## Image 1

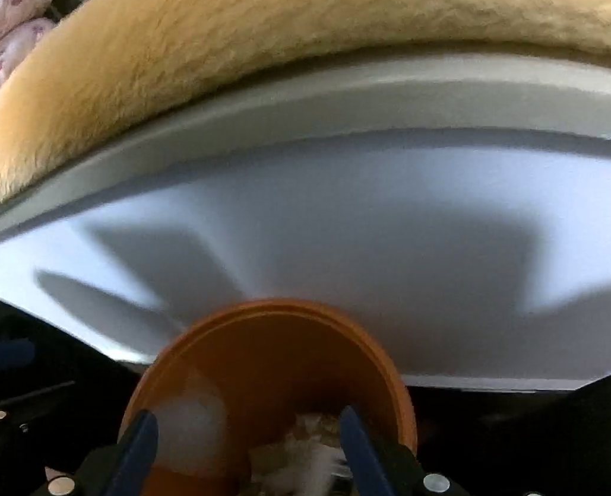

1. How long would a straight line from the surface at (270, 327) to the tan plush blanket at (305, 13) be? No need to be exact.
10 inches
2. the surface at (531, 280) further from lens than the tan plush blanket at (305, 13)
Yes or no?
yes
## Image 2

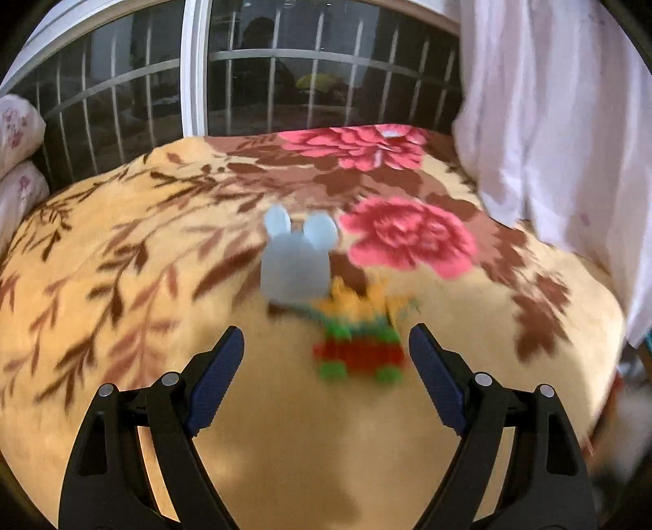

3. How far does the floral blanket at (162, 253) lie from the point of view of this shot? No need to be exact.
9 inches
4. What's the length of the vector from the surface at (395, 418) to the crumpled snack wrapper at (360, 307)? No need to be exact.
4 inches
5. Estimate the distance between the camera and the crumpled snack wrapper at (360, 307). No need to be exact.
8 inches
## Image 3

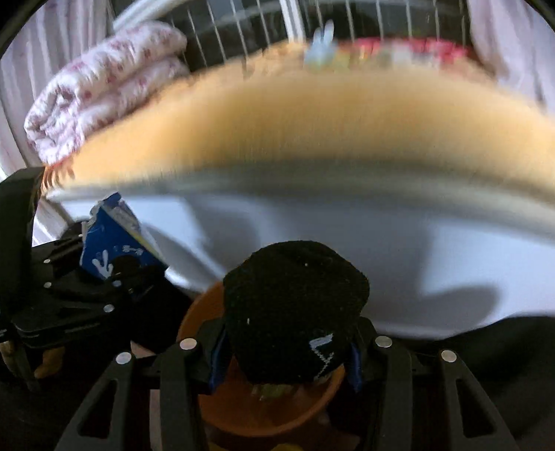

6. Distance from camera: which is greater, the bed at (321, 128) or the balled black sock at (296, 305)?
the bed
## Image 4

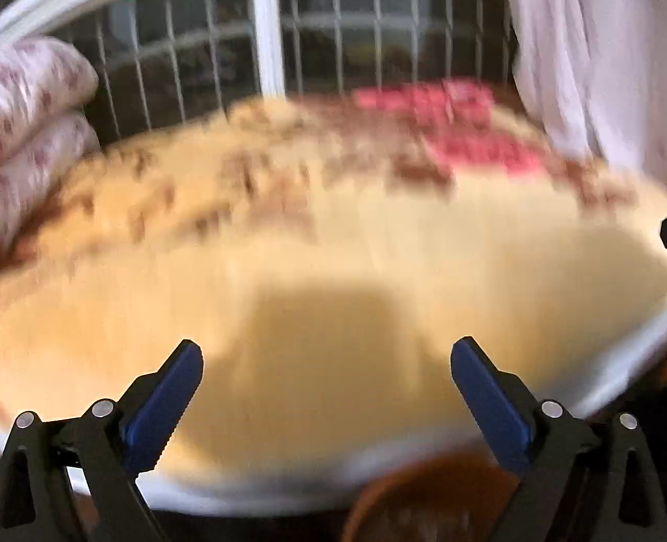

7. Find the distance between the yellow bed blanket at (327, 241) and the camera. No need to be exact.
9 inches
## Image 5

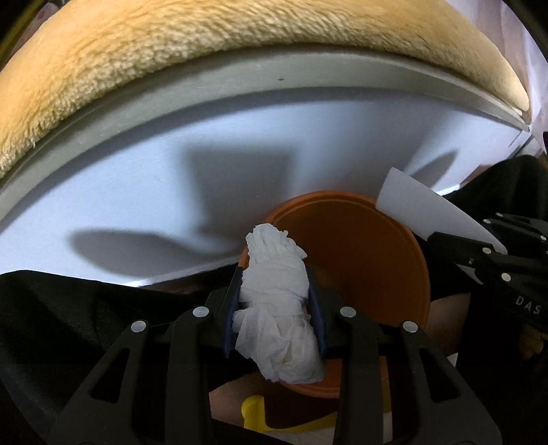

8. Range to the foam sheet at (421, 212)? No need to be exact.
5 inches
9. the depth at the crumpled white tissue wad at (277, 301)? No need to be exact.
3 inches
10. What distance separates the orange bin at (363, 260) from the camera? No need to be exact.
13 inches
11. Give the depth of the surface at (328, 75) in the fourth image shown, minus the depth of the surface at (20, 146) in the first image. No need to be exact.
24 inches
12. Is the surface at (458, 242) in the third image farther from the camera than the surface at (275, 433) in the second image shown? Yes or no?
yes
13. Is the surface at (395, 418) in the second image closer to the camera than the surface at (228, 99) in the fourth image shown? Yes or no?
yes
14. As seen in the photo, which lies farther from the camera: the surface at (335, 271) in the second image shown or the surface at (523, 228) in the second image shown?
the surface at (523, 228) in the second image shown
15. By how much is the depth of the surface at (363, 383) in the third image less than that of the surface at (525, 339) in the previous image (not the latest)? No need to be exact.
4 inches
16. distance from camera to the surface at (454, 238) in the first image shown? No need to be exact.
8 inches
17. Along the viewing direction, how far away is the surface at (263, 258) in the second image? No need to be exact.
8 inches
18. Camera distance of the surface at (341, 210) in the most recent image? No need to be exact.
10 inches
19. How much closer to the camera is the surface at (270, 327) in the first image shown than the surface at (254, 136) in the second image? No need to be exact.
7 inches
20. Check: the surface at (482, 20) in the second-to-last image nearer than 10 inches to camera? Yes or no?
no
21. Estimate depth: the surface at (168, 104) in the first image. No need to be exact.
5 inches
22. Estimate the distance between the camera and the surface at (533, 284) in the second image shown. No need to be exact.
10 inches
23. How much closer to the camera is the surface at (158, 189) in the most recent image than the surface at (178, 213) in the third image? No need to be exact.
6 inches
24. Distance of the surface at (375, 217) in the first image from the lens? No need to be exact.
8 inches
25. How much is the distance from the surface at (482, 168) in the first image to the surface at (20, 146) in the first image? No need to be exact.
9 inches
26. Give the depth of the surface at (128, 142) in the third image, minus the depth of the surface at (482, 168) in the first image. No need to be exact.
2 inches
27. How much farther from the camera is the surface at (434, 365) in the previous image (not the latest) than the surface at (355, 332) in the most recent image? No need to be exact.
3 inches
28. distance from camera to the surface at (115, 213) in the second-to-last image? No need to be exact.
13 inches
